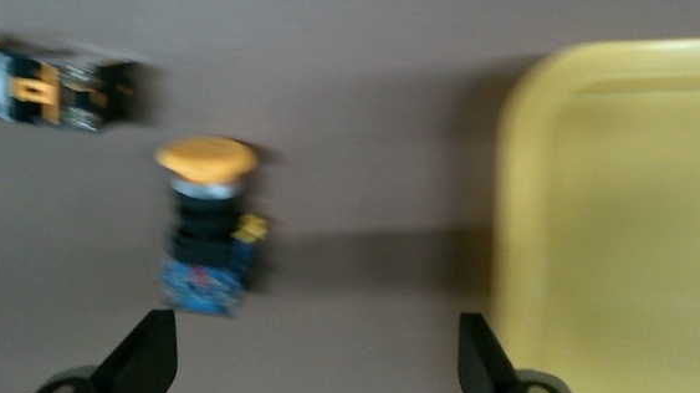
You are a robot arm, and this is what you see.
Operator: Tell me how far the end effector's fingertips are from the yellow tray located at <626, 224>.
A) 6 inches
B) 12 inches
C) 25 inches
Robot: A)
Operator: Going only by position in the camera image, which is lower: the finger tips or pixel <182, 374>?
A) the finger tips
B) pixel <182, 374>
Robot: B)
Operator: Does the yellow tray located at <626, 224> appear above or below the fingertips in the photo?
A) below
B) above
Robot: B)
